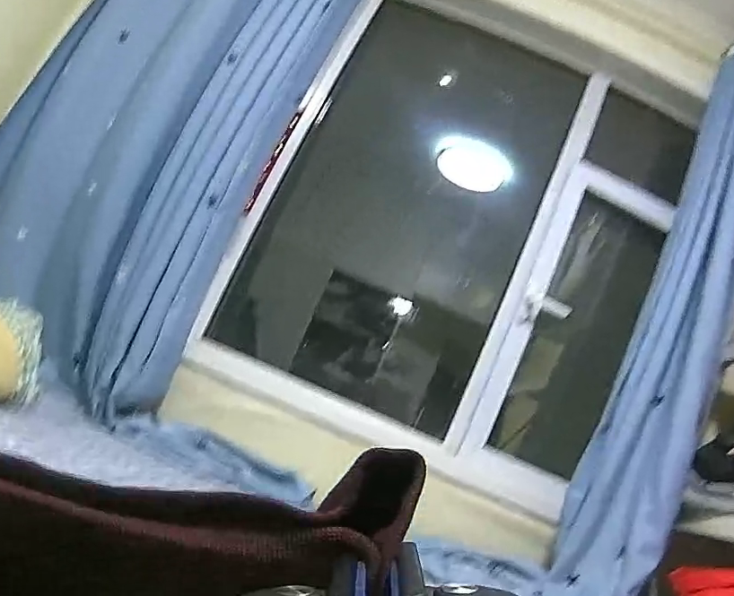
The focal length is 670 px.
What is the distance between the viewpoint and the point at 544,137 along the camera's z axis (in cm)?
211.4

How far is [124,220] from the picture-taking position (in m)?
1.77

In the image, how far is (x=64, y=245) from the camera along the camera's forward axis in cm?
180.1

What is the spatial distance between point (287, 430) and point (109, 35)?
137.1 centimetres

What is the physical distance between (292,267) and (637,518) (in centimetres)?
119.4

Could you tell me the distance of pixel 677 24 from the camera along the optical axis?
205.4 cm

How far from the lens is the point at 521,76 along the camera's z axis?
2.17 m

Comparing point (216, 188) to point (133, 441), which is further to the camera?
point (216, 188)

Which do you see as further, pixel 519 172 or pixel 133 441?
pixel 519 172

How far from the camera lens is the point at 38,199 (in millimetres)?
1834

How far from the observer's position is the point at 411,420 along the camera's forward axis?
1886mm

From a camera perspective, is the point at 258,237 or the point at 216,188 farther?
the point at 258,237

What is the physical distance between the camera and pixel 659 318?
163.4 cm

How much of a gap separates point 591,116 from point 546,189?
330mm

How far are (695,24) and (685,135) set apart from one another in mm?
419

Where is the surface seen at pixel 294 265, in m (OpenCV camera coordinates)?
(-0.215, -0.098, 2.002)

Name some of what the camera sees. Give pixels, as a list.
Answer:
- maroon garment [13,499]

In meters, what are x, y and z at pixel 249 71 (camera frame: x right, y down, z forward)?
(-0.329, -0.651, 1.817)
